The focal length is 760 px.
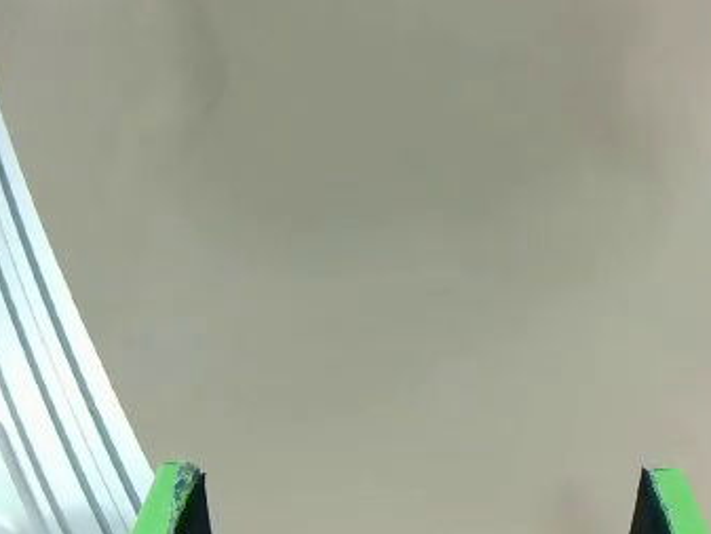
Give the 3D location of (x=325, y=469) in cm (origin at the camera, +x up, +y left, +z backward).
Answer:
(-9.3, 1.4, -34.6)

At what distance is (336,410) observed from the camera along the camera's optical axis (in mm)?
350

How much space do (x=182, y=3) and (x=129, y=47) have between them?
38 mm

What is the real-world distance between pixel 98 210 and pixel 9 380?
0.218 m

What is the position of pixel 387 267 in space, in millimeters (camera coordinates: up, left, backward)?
(0, -15, -361)

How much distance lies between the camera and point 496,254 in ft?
1.169

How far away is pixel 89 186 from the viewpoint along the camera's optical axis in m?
0.384

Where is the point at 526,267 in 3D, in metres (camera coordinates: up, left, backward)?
(0.000, -0.080, -0.354)

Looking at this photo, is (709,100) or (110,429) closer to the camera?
(709,100)

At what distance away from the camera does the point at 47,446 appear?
0.510 meters

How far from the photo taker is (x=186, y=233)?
374mm

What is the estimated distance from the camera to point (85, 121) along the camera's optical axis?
1.286 feet

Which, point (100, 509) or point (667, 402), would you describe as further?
point (100, 509)

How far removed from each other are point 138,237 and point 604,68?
0.252 meters

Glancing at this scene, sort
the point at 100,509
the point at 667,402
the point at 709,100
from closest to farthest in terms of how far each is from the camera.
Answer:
the point at 667,402 < the point at 709,100 < the point at 100,509

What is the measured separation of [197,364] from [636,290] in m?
0.212

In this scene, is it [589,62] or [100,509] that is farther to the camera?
[100,509]

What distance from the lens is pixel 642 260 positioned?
1.144 feet

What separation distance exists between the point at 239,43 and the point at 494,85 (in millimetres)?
135

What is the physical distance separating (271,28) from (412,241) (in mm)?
138

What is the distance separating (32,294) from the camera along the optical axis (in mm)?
532

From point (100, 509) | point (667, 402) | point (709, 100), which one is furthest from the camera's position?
point (100, 509)

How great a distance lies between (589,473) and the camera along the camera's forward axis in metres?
0.333
